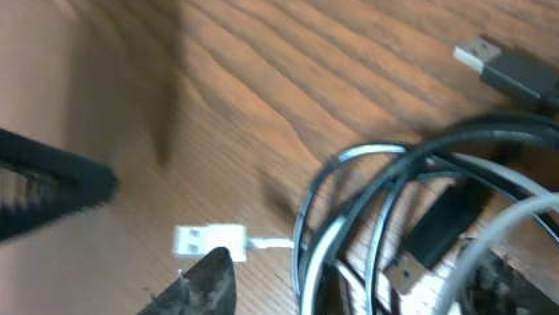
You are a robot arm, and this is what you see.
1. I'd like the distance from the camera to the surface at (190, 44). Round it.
0.23 m
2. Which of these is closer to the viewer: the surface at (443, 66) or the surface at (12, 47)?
The surface at (443, 66)
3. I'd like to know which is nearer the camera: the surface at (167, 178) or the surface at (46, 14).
The surface at (167, 178)
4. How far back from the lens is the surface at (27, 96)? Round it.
0.33 m
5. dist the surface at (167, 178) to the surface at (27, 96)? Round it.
0.16 m
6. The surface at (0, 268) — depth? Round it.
0.32 m
